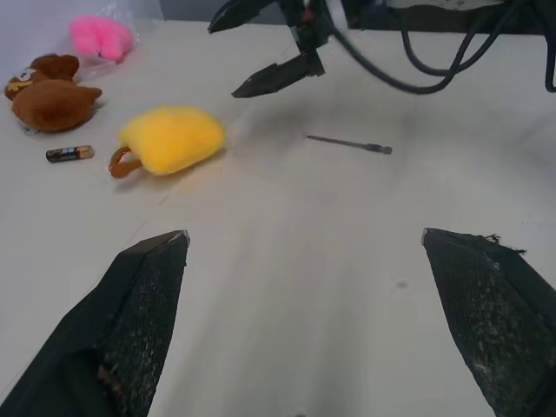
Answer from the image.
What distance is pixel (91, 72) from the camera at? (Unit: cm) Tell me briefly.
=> Depth: 54.5 cm.
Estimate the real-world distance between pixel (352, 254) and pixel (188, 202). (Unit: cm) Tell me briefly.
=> Roughly 15.4 cm.
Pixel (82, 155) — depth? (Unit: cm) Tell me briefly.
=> Depth: 37.8 cm.
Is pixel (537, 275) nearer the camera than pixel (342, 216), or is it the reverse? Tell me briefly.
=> Going with pixel (537, 275).
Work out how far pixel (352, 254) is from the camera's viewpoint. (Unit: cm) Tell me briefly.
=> 25.9 cm, roughly.
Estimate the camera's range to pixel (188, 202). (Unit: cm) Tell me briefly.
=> Depth: 31.4 cm.
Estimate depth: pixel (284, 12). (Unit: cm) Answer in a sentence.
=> The camera is 28.1 cm from pixel (284, 12).
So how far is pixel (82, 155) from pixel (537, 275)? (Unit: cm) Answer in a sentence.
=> I get 41.7 cm.
